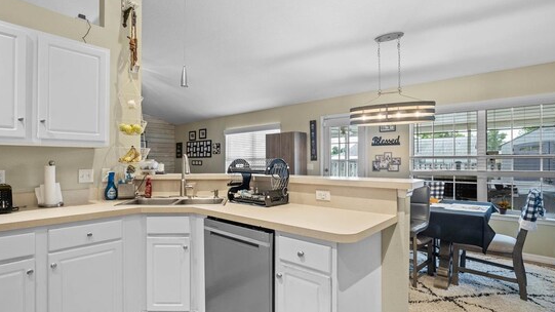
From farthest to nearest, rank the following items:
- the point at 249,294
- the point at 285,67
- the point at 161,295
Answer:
the point at 285,67
the point at 161,295
the point at 249,294

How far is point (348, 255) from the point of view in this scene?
1.52m

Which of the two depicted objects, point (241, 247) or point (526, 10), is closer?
point (241, 247)

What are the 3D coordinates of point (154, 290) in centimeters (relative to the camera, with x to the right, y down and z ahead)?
(-92, 100, 209)

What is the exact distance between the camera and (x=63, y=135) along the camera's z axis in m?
2.01

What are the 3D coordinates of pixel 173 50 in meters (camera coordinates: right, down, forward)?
(-1.63, -1.64, 4.47)

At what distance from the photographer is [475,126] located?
4.50 m

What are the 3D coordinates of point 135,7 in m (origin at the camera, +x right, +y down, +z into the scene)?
(-1.35, -1.41, 2.70)

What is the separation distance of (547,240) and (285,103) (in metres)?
4.55

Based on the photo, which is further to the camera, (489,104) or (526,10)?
(489,104)

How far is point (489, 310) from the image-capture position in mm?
2626

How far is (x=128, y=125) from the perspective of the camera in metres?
2.50

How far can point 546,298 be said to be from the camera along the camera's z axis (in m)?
2.91

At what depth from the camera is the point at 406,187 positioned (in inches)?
70.8

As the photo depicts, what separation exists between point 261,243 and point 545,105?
4431mm

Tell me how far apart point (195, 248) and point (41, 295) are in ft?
3.03

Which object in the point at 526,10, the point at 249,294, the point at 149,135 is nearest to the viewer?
the point at 249,294

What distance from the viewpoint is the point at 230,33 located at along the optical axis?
3830mm

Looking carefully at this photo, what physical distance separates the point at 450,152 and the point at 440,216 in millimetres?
1941

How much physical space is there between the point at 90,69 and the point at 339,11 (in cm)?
247

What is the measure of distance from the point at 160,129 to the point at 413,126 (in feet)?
23.3

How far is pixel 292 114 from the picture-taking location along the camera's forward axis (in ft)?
20.6

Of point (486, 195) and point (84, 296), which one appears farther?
point (486, 195)
